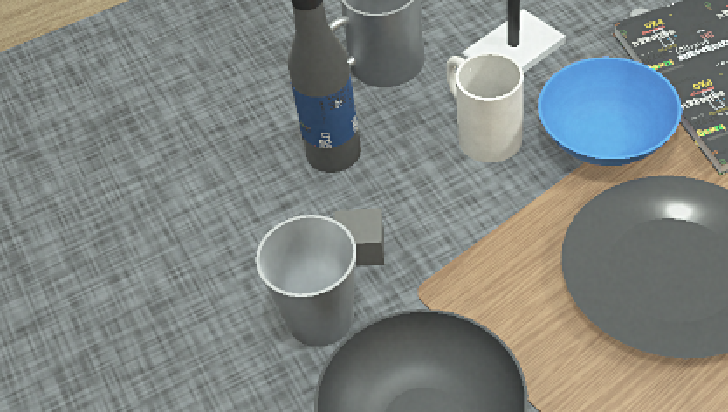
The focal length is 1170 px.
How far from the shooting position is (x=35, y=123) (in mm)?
1327

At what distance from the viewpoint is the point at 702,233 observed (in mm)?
1135

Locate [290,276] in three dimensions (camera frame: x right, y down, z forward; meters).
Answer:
(-0.070, 0.067, 1.109)

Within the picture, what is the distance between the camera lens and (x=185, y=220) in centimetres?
121.5

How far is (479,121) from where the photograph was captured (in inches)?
46.47

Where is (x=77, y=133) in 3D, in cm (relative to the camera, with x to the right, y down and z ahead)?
(-32.1, -8.1, 131.0)

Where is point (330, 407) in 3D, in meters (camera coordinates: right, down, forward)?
(-0.029, 0.177, 1.030)

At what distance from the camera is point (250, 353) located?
1.106 metres

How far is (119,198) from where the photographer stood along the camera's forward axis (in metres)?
1.244

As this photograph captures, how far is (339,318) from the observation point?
1071 mm

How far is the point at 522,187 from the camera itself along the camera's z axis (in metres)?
1.201

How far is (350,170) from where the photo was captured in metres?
1.238
